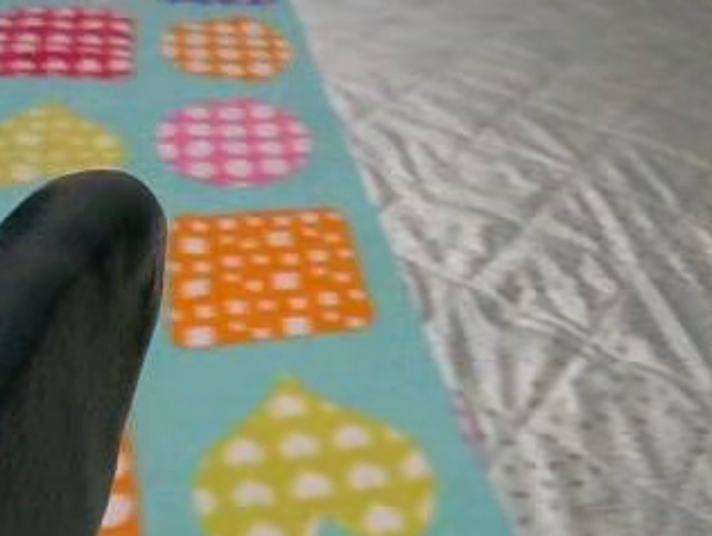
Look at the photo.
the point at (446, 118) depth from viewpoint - 83.3 cm
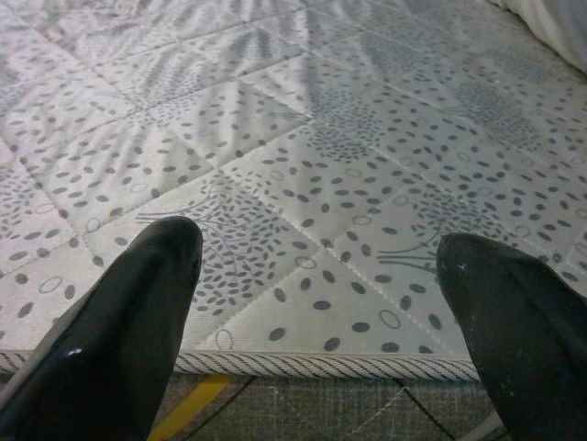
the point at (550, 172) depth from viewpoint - 28.8 cm
